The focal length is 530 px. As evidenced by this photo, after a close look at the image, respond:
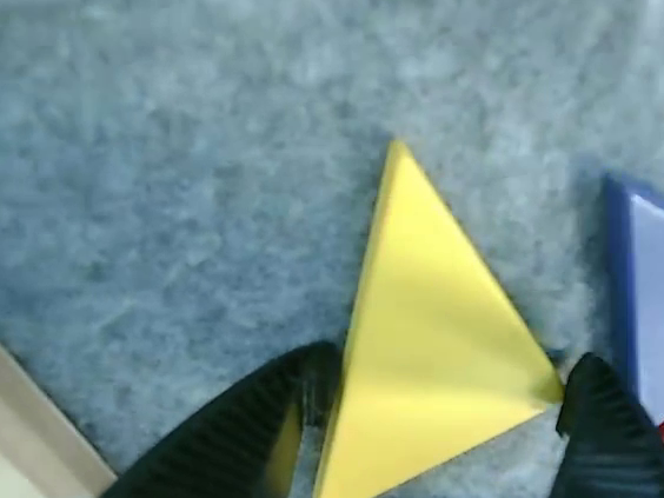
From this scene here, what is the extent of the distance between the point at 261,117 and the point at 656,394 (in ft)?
0.324

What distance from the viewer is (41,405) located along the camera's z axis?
11.2 cm

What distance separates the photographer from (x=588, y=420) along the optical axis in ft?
0.299

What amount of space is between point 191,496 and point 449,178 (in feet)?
0.215

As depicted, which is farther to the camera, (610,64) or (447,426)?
(447,426)

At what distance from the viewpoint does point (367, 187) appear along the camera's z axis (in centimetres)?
9.4

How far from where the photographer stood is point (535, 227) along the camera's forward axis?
0.325ft

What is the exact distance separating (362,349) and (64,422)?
67 millimetres

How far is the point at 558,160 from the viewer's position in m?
0.092

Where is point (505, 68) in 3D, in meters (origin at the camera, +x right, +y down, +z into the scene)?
(0.028, -0.029, 0.084)

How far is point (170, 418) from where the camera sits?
12.1 cm

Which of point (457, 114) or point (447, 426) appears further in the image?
point (447, 426)

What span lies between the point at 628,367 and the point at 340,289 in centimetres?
6.2

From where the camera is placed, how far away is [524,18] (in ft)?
0.265

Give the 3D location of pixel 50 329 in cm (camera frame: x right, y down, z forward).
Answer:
(-5.5, 1.6, 10.7)

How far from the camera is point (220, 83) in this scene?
85mm

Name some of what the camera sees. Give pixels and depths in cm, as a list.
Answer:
- yellow triangle (433, 347): 10.4 cm
